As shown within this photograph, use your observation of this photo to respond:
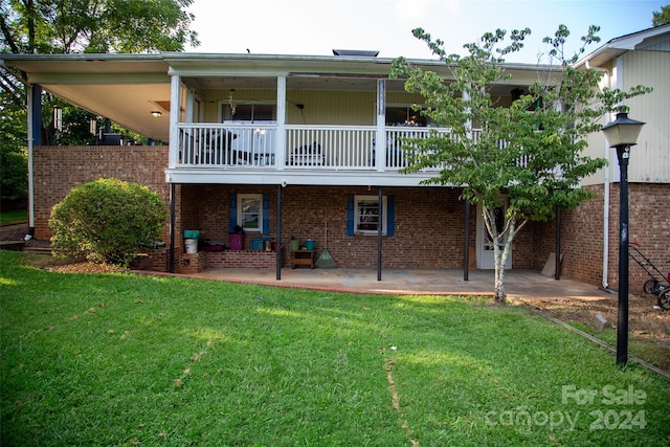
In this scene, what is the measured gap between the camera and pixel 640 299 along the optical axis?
707 cm

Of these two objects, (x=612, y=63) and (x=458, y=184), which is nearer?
(x=458, y=184)

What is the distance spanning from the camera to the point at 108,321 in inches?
177

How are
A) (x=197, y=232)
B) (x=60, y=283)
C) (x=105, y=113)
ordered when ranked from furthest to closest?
(x=105, y=113) → (x=197, y=232) → (x=60, y=283)

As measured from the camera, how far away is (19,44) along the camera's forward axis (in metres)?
13.3

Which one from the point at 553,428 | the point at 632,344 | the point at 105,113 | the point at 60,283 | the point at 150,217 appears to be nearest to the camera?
the point at 553,428

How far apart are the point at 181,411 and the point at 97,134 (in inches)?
724

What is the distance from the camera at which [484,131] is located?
19.8ft

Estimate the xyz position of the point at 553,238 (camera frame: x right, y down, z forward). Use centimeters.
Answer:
(566, 38, 974)

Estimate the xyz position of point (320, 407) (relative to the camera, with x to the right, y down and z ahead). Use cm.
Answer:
(-11, 146, 297)

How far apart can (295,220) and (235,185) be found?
1926mm

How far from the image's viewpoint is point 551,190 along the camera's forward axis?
6.32 meters

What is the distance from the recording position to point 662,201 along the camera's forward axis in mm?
7812

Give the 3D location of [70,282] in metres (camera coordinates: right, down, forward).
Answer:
(-4.22, 0.94, 6.00)

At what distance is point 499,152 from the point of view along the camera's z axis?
5707mm

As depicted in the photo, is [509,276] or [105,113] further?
[105,113]

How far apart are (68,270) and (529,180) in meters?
7.91

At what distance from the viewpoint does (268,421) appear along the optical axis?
2775 mm

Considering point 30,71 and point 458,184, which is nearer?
point 458,184

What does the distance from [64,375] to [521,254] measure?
10630 mm

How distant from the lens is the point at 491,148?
19.2ft

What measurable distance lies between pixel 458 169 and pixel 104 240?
654 cm

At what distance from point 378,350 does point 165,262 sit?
6168mm
